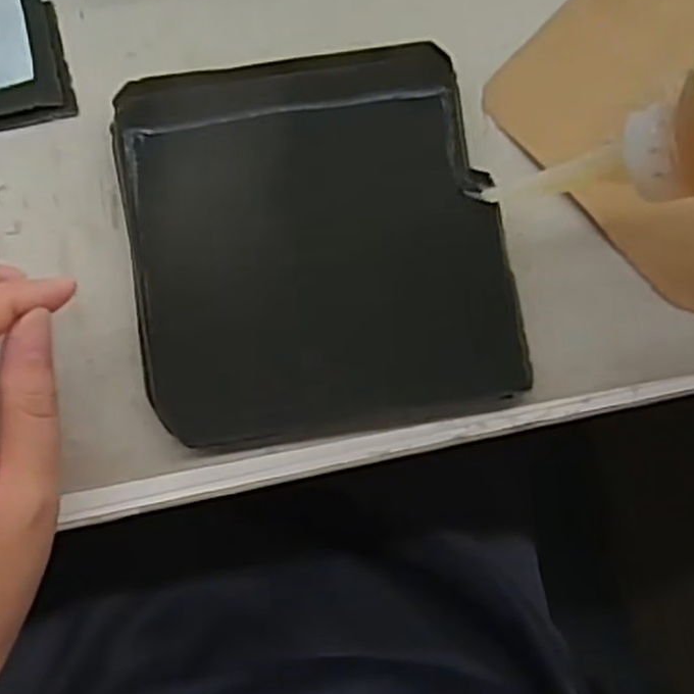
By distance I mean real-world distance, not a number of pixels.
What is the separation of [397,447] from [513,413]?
0.047 metres

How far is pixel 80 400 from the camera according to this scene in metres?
0.295

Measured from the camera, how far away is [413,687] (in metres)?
0.313

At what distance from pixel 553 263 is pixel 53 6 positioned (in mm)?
215

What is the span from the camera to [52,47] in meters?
0.290

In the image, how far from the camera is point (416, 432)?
32.0 cm

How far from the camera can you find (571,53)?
32.4 centimetres

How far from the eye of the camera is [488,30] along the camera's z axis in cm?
32.1

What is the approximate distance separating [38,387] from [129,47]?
0.450 ft

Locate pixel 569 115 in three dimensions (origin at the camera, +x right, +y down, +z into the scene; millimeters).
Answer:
(84, -90, 321)

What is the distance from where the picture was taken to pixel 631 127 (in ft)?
0.834

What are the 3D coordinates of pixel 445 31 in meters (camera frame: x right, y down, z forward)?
(0.036, -0.124, 0.318)

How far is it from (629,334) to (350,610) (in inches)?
7.36

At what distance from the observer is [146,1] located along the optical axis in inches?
11.71

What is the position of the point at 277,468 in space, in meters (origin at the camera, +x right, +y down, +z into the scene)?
(-0.029, 0.046, 0.311)

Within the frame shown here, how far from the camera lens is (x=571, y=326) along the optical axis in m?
0.328
